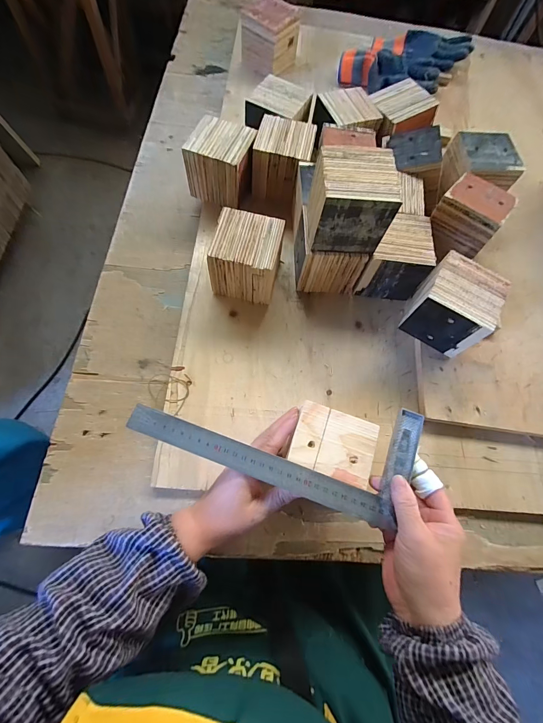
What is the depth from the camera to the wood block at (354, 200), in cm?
41.8
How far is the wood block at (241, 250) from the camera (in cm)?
48.9
